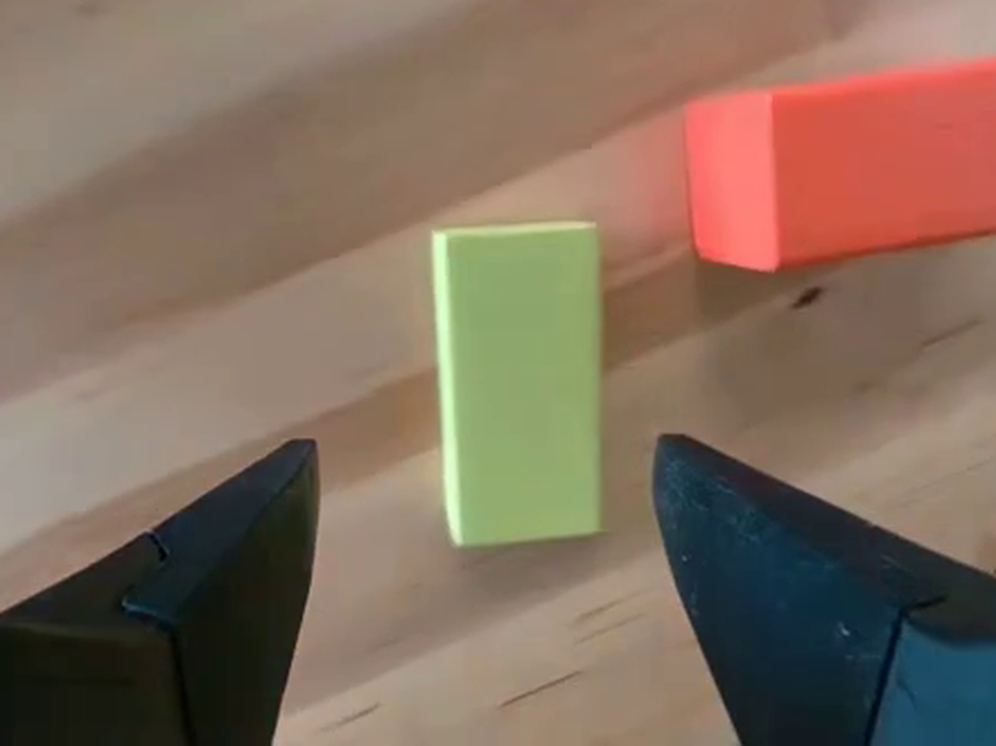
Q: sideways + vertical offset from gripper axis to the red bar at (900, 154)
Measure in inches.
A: Move 2.7 in to the right and 1.7 in up.
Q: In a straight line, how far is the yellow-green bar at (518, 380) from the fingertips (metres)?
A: Close to 0.031 m.
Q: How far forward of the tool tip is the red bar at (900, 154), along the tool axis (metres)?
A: About 0.029 m.
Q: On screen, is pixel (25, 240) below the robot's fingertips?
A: No.
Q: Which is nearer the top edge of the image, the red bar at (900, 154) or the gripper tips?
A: The red bar at (900, 154) is closer to the top edge than the gripper tips.
